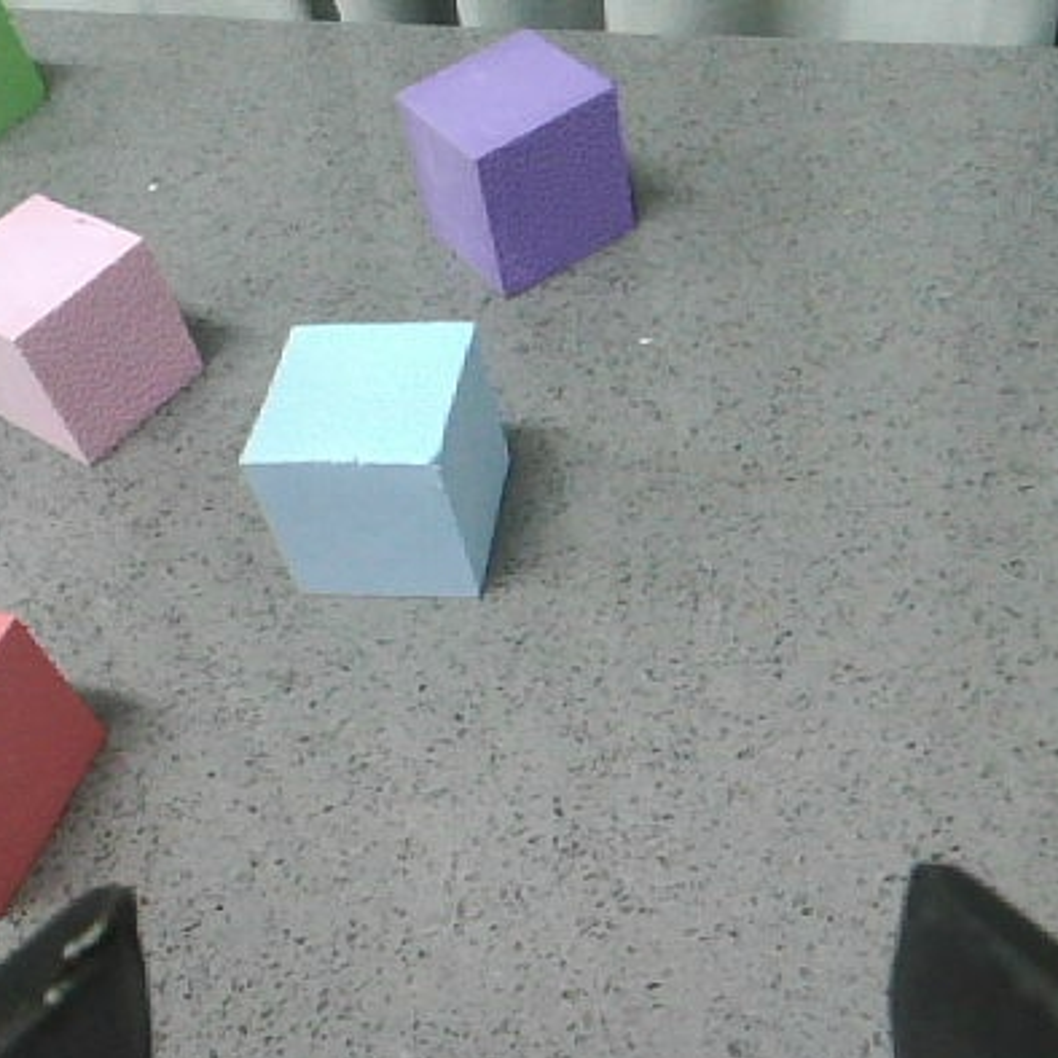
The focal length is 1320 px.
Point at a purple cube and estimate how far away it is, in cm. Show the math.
Position in the image: (514, 127)
Opposite edges: (474, 57), (576, 261)
Size in pixels = √((576 − 474)² + (261 − 57)²) = 228 px
Actual size ≈ 8.1 cm
Distance = focal length × actual size / size in pixels = 1320 × 8.1 / 228 = 46.9 cm
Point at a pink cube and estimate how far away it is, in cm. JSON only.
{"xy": [55, 315], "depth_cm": 44.0}
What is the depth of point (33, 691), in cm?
36.5
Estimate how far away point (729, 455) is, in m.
0.429
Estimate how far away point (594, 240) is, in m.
0.503
